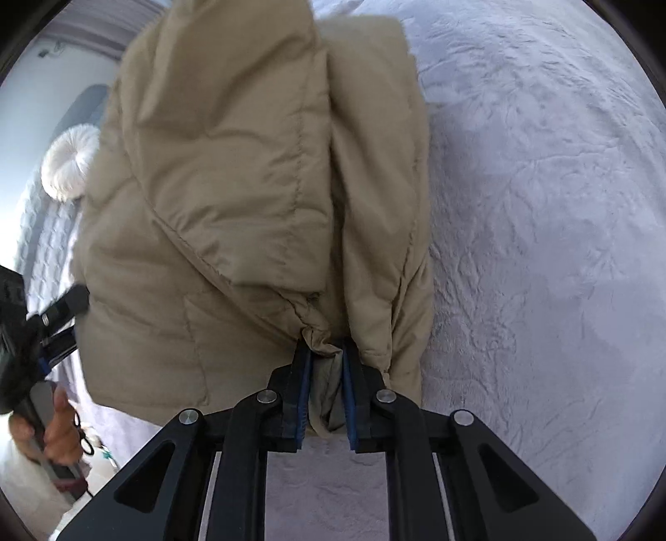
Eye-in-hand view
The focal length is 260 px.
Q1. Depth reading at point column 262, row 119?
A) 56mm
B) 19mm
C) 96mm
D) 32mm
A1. C

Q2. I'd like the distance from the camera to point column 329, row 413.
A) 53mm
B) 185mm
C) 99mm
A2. C

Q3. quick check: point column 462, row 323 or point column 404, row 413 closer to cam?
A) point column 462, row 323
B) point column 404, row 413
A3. B

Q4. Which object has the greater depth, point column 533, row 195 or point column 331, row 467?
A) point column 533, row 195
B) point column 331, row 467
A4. B

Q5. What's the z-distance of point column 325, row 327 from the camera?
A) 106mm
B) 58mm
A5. A

